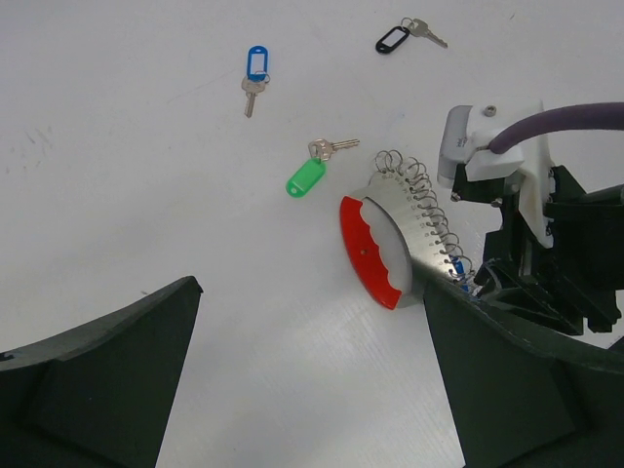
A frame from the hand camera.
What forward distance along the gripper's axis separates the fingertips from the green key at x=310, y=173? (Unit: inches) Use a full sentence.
Moving straight along its axis, the tool tip reaches the level of the green key at x=310, y=173 after 8 in.
